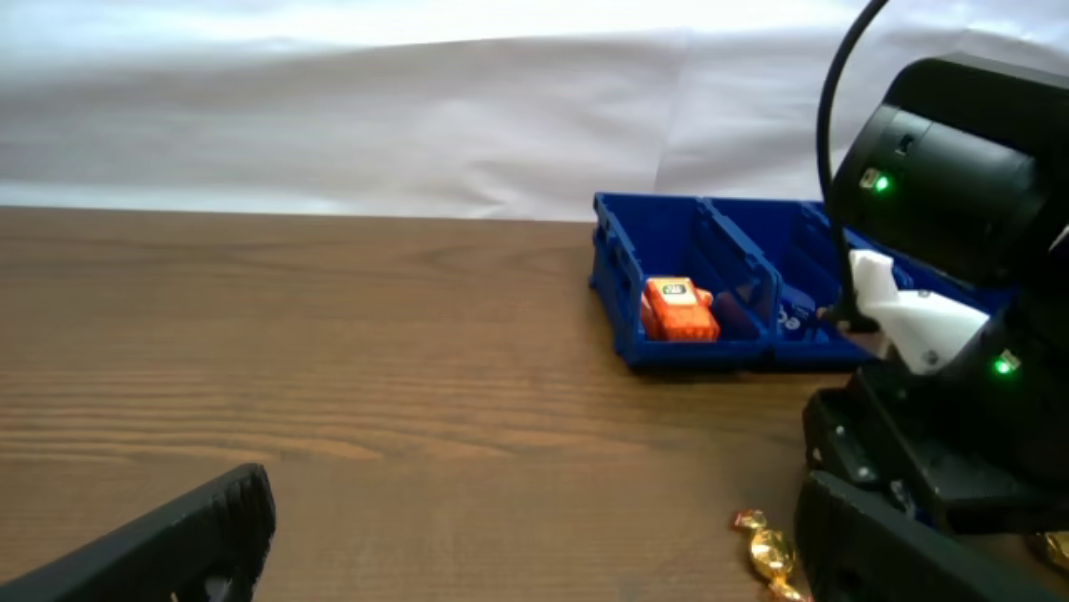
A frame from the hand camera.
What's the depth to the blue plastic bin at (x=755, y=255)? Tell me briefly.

Roughly 0.392 m from the viewpoint.

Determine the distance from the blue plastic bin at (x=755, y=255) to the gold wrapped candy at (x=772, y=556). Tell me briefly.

About 0.208 m, straight-line.

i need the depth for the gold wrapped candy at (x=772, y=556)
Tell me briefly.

The depth is 0.267 m.

